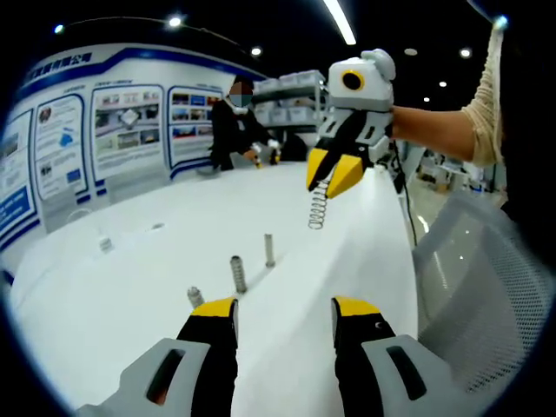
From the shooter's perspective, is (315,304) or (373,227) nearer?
(315,304)

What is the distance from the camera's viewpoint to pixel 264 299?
228mm

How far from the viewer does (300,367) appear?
13.4 centimetres

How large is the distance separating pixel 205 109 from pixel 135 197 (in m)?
1.985

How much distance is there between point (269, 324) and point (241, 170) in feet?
4.122

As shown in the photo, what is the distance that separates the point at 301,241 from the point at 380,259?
16.0 centimetres

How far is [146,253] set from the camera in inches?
12.23

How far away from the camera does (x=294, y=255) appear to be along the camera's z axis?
1.056 feet

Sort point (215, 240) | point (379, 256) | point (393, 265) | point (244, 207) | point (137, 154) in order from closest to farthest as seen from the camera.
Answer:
point (393, 265) → point (379, 256) → point (215, 240) → point (244, 207) → point (137, 154)

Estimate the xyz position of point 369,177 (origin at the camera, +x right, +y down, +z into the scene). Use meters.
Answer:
(0.557, -0.219, 1.048)

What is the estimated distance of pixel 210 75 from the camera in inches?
78.97

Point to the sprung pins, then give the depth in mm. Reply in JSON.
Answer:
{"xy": [236, 274], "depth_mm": 223}

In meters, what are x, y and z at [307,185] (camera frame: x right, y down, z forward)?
(0.026, -0.027, 0.180)

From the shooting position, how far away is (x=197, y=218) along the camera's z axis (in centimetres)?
48.3

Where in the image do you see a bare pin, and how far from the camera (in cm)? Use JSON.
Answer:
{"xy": [270, 250], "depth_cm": 28.4}

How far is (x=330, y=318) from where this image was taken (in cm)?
19.2

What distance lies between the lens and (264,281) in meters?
0.262

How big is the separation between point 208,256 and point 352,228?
324mm

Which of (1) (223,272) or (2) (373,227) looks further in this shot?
(2) (373,227)
